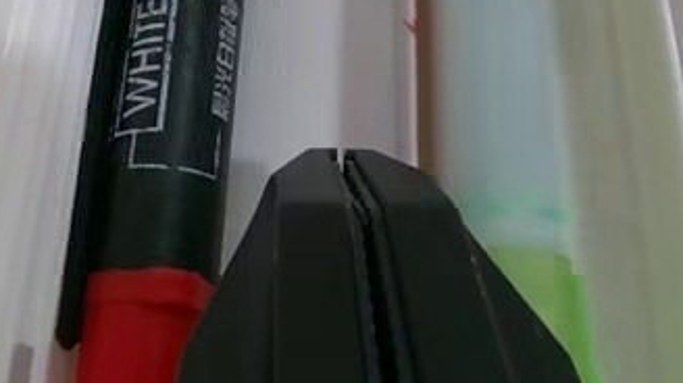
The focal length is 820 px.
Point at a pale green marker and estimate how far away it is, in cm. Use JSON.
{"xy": [492, 30], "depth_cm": 12.7}
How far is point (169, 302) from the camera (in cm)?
10.5
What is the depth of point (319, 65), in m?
0.13
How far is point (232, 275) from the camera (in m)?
0.07
